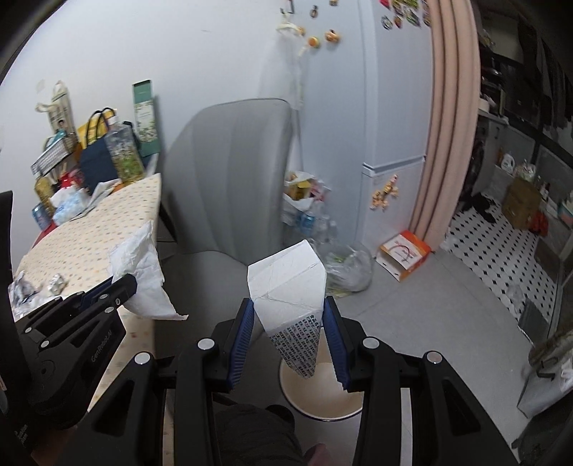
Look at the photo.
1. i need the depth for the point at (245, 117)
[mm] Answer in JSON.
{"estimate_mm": 460}
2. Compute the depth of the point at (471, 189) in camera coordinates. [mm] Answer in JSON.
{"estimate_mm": 1389}
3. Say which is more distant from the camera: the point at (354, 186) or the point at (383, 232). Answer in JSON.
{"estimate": "point at (383, 232)"}
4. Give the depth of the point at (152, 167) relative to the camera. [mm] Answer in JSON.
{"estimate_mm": 641}
